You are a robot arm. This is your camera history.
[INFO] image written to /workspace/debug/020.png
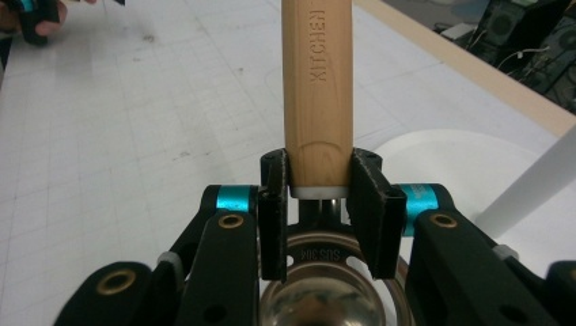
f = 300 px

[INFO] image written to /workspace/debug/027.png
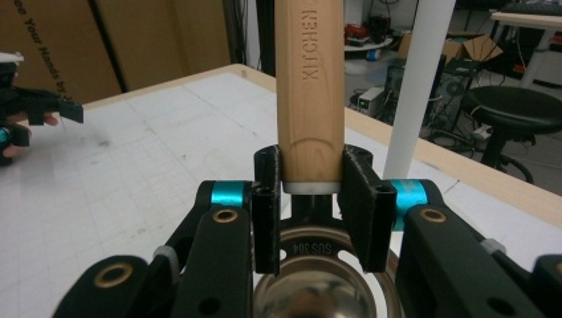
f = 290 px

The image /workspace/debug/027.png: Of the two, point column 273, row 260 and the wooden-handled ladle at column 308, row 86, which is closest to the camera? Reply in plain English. In the depth comparison of point column 273, row 260 and the wooden-handled ladle at column 308, row 86, the closer one is point column 273, row 260.
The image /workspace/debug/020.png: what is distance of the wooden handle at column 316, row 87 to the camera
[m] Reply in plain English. The wooden handle at column 316, row 87 has a depth from the camera of 0.098m.
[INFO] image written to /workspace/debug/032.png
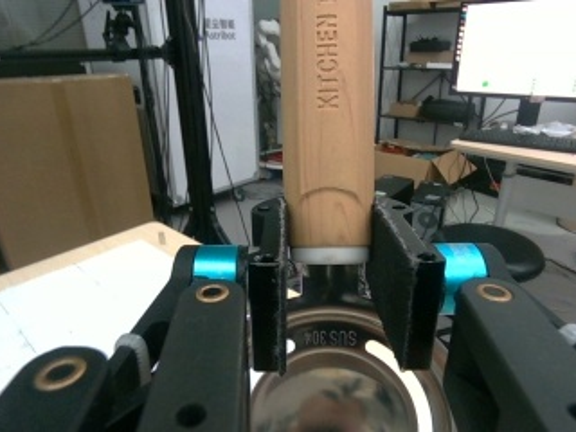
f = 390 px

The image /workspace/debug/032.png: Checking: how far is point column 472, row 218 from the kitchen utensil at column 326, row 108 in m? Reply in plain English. The Euclidean distance from point column 472, row 218 to the kitchen utensil at column 326, row 108 measures 2.452m.
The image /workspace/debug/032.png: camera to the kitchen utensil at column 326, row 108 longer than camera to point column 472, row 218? no
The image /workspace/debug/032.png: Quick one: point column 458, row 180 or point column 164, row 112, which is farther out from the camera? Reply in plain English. Of the pair point column 164, row 112 and point column 458, row 180, the one farther out is point column 458, row 180.
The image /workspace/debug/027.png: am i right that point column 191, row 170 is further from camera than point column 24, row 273 yes
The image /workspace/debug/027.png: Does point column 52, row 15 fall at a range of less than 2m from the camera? yes
